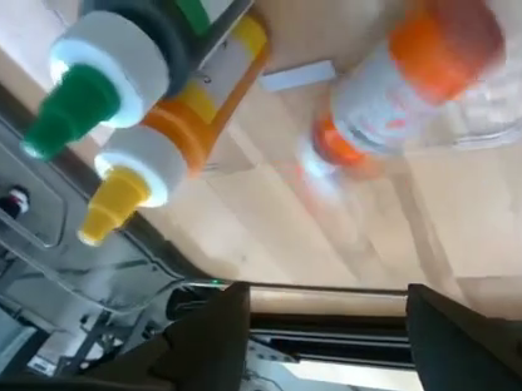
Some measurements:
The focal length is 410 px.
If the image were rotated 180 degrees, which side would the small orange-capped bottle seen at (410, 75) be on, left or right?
Left
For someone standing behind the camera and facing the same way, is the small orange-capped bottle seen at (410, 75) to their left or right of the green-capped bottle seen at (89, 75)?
Right
